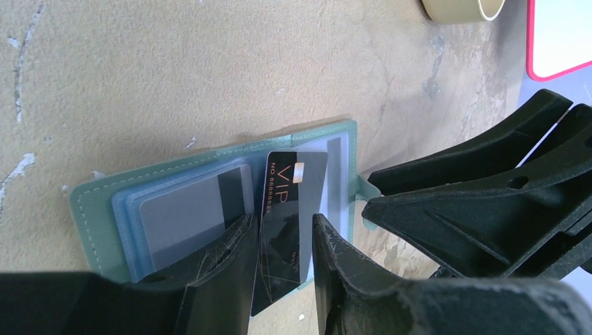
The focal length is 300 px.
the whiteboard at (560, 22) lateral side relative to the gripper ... right
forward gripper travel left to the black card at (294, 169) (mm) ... 27
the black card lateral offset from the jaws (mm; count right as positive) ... 5
